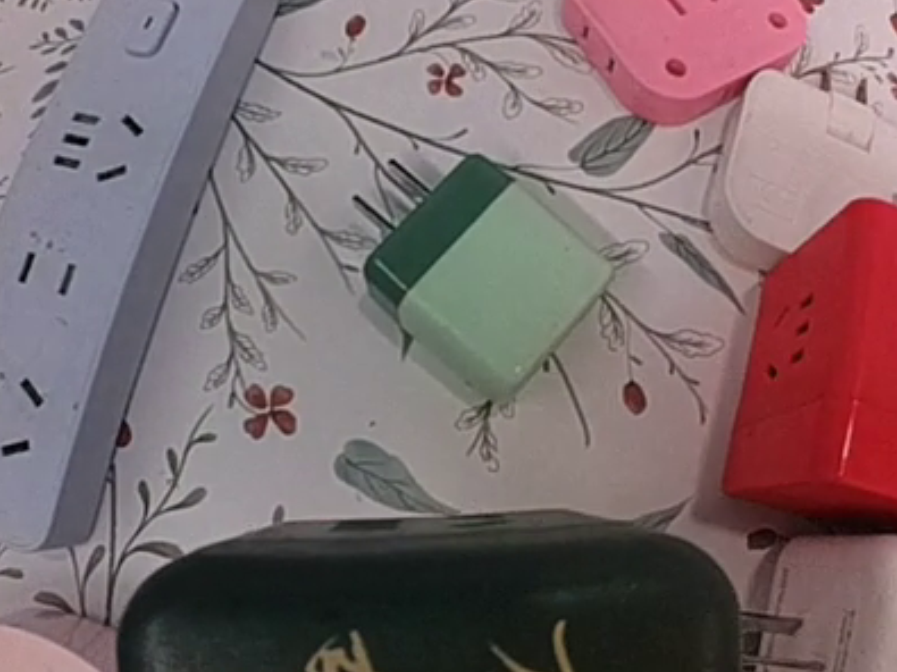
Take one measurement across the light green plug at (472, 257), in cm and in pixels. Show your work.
Real span: about 4.5 cm
Opposite edges: (415, 205), (562, 341)
Span in the image = sqrt((562 - 415)^2 + (341 - 205)^2) = 200 px
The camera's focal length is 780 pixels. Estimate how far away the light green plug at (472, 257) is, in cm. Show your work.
Distance = focal length * real span / span in the image = 780 * 4.5 / 200 = 17.6 cm
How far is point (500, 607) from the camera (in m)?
0.060
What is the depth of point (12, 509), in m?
0.156
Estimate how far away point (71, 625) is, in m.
0.164
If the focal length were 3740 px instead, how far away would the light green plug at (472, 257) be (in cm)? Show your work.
Distance = focal length * real span / span in the image = 3740 * 4.5 / 200 = 84.2 cm
